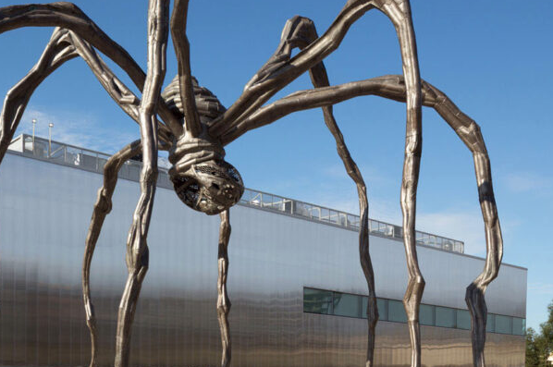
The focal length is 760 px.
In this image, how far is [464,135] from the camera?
850cm

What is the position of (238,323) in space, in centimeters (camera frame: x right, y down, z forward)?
(-157, 570, 3103)

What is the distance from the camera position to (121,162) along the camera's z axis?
9.72 meters

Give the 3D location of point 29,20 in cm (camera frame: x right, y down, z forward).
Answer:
(-229, -151, 699)

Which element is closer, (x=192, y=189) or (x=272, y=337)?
(x=192, y=189)

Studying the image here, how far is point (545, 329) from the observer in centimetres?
7857

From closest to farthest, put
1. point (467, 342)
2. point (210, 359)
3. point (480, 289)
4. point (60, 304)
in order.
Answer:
1. point (480, 289)
2. point (60, 304)
3. point (210, 359)
4. point (467, 342)

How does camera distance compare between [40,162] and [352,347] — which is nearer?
[40,162]

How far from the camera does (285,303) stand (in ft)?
108

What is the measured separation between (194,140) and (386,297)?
98.7 feet

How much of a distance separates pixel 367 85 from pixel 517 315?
4138 centimetres

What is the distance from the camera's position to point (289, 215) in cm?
3391

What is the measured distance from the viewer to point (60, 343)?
982 inches

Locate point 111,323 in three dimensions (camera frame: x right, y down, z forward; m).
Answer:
(-5.76, 4.87, 26.27)

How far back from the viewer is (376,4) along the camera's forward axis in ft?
25.4

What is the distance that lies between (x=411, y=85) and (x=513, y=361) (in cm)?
4254

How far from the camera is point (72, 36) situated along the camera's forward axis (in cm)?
815

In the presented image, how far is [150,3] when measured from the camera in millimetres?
6869

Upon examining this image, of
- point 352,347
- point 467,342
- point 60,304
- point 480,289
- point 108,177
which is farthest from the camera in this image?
point 467,342

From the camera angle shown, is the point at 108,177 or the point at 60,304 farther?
the point at 60,304

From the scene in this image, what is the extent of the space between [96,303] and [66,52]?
62.0 ft

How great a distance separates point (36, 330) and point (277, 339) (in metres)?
11.4

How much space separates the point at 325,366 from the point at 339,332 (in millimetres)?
1722
